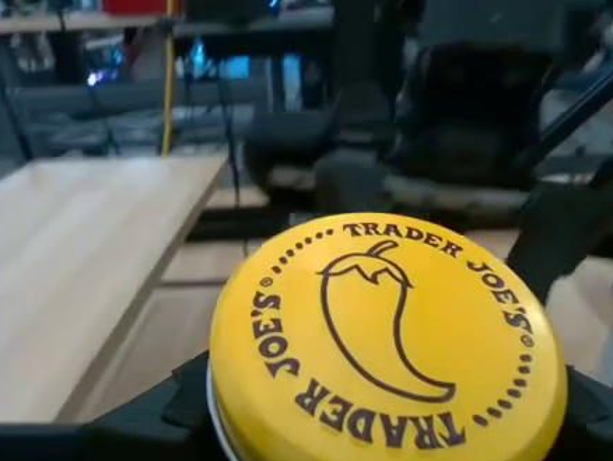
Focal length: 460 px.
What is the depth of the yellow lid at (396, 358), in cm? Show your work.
Physical size ≈ 4.6 cm
Edges: (212, 358), (561, 358)
Size in pixels = 561 - 212 = 349 px
Depth = focal length × physical size / size in pixels = 460 × 4.6 / 349 = 6.1 cm
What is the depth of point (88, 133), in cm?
237.6
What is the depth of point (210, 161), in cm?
41.9
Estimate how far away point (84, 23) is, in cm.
205.2
